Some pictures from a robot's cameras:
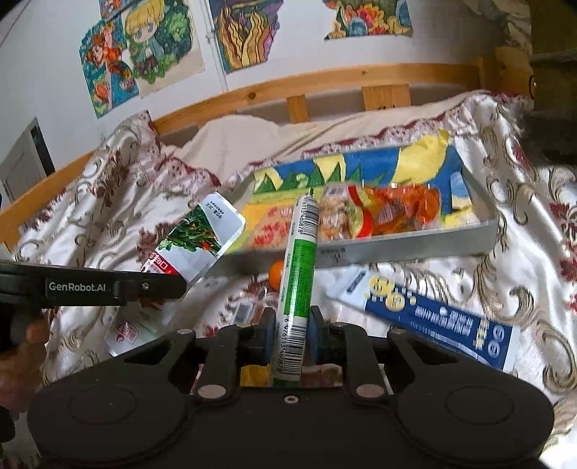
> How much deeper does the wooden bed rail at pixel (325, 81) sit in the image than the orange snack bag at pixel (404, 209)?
32.3 centimeters
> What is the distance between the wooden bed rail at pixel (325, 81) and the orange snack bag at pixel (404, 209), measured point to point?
48.7 centimeters
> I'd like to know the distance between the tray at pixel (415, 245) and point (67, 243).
50.0 centimeters
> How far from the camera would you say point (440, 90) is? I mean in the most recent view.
50.4 centimeters
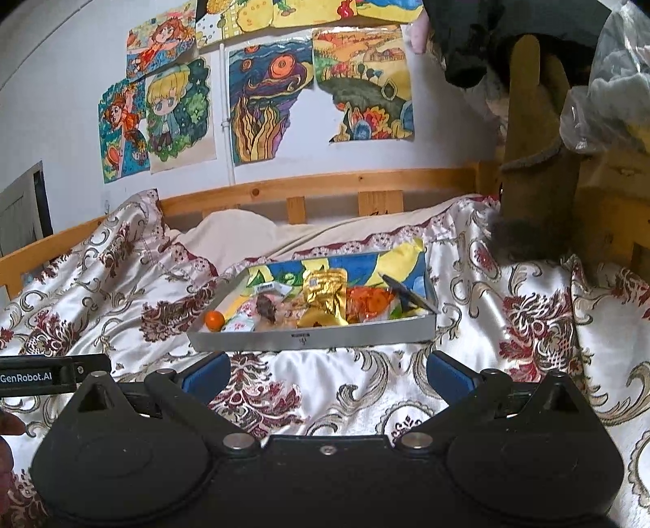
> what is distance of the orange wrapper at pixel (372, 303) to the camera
36.0 centimeters
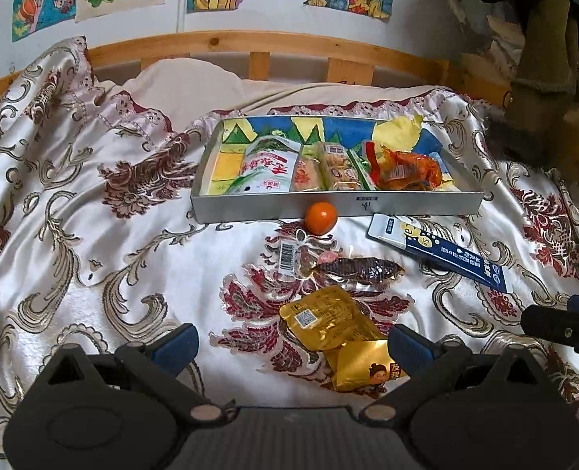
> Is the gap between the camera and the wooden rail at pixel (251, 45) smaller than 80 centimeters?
yes
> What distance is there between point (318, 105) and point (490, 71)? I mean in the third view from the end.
46.7 centimeters
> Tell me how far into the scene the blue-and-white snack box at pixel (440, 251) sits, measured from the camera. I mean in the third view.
27.7 centimeters
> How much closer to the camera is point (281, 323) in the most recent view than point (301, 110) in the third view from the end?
38.5 centimeters
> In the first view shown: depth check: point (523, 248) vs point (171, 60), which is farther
point (171, 60)
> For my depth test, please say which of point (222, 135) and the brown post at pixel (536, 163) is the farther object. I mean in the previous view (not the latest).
point (222, 135)
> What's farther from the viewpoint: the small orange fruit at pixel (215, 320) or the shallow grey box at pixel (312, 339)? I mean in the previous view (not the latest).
the small orange fruit
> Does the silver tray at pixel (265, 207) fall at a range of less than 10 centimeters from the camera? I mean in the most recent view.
no
